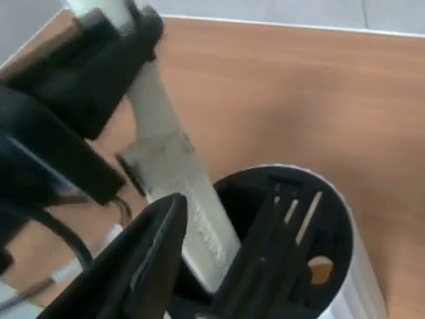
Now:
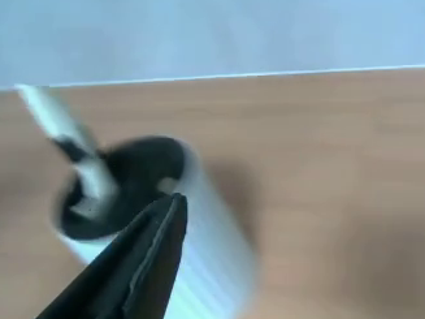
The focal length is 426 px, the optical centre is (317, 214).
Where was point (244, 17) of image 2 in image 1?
out of view
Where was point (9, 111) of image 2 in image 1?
hidden
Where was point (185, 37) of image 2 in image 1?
out of view
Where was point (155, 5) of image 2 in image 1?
out of view
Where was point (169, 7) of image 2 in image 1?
out of view
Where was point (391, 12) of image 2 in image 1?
out of view
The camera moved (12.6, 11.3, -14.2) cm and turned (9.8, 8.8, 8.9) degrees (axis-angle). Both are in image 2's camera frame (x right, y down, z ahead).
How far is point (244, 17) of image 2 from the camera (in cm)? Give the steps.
Match in image 1: out of view, so can't triangulate
Depth ≈ 81.6 cm
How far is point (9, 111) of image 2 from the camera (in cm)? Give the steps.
Match in image 1: hidden, so can't triangulate
Depth ≈ 103.0 cm
